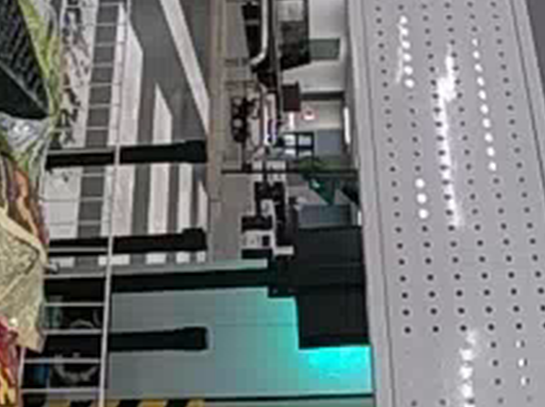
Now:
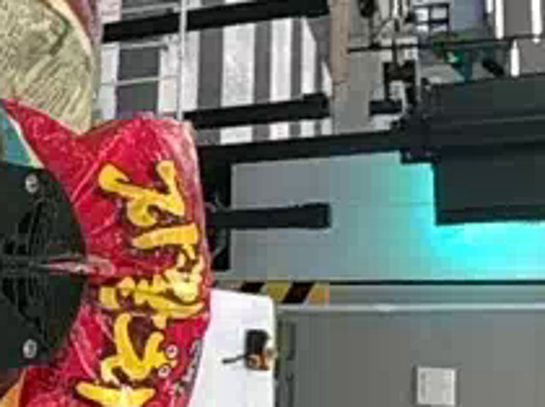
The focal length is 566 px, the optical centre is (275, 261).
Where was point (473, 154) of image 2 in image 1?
[328, 290]
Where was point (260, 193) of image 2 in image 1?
[143, 318]
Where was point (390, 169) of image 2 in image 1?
[259, 297]
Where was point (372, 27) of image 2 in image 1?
[245, 151]
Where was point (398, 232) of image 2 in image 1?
[268, 350]
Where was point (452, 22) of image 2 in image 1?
[316, 148]
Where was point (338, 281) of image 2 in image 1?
[213, 397]
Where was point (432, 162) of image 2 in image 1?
[294, 296]
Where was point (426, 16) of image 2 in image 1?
[294, 142]
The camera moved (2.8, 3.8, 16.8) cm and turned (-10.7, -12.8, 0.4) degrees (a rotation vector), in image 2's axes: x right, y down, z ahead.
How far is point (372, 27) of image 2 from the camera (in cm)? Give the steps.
In image 1: (245, 151)
Lens distortion: small
Corrected for the turn = (245, 151) rotated by (10.7, 12.8, -0.4) degrees = (374, 33)
Disparity in y = 33 - 27 = 6 px, too small to triangulate
Depth by eye ≈ 741.3 cm
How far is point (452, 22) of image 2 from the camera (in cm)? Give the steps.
In image 1: (316, 148)
Lens distortion: small
Corrected for the turn = (316, 148) rotated by (10.7, 12.8, -0.4) degrees = (453, 23)
Disparity in x = 453 - 452 = 1 px, too small to triangulate
Depth by eye ≈ 741.8 cm
